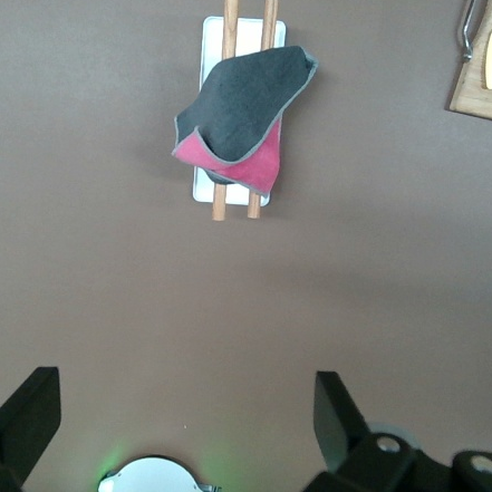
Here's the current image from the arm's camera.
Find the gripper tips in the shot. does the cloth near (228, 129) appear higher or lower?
Higher.
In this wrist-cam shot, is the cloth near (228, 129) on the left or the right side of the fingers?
Right.
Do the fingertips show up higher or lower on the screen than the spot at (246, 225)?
Lower.
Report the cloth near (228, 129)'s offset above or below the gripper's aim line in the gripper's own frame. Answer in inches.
5.5 in up.
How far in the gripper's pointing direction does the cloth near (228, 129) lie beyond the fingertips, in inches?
Around 12.1 in.
